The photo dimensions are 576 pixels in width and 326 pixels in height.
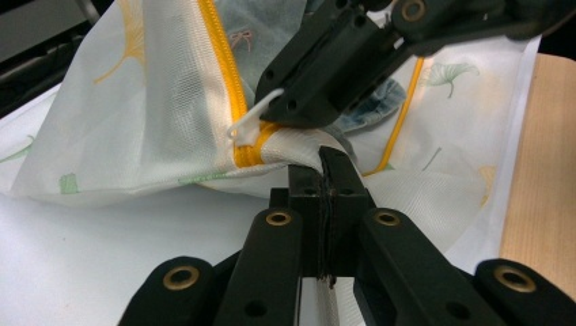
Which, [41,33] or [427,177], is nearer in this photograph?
[427,177]

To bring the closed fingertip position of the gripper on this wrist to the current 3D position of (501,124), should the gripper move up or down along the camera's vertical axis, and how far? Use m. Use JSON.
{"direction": "up", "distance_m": 0.043}

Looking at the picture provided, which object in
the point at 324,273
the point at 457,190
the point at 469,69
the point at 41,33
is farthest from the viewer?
the point at 41,33

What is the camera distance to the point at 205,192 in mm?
247

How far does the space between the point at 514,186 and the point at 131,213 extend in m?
0.31

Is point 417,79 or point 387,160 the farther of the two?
point 417,79

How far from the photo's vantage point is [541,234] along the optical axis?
0.682 ft

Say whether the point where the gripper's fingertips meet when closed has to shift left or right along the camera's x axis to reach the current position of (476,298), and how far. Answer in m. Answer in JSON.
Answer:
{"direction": "right", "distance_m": 0.022}

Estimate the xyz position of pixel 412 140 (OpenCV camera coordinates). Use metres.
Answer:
(0.111, -0.020, 0.263)

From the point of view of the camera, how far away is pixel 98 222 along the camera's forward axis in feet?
0.78

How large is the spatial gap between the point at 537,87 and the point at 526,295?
350 millimetres

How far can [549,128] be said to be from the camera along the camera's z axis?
270 millimetres

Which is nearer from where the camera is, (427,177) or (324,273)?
(324,273)

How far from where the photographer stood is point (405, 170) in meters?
0.24

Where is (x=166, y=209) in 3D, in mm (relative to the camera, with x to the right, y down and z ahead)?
(-99, 38, 239)

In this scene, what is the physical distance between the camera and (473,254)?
19.5cm

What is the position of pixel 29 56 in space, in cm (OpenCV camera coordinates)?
(-138.2, -57.1, 156.4)

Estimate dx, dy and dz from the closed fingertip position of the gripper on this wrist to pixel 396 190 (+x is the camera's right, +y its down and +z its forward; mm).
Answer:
(69, 13, 102)

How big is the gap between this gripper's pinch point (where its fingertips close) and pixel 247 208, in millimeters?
129

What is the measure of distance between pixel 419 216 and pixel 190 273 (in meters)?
0.18

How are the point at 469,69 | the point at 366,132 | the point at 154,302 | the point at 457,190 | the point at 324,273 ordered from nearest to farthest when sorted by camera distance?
the point at 154,302 → the point at 324,273 → the point at 457,190 → the point at 366,132 → the point at 469,69

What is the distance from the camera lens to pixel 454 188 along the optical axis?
0.22 metres

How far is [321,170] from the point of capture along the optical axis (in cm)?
9.8

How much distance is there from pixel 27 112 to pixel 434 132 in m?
0.45

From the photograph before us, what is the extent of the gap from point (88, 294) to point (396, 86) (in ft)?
1.03

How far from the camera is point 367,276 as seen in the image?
7.6cm

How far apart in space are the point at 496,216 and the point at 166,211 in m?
0.25
